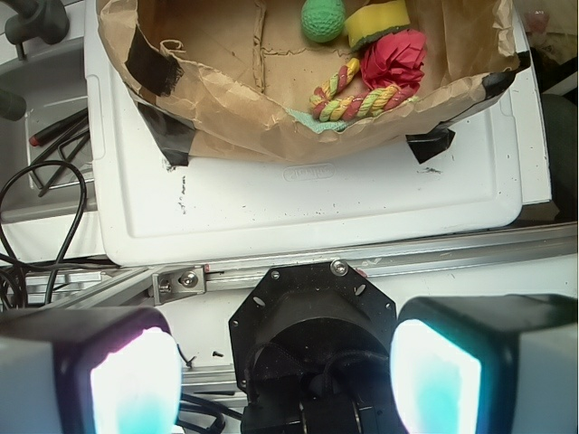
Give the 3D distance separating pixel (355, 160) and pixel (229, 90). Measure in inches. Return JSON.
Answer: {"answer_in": 6.6}
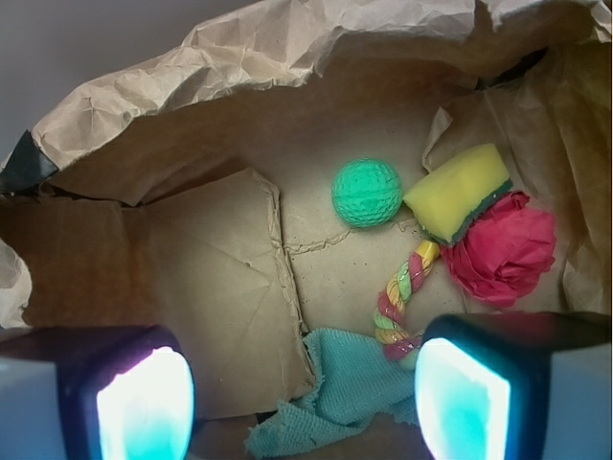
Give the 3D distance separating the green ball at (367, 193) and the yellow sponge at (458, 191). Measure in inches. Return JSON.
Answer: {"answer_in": 1.7}
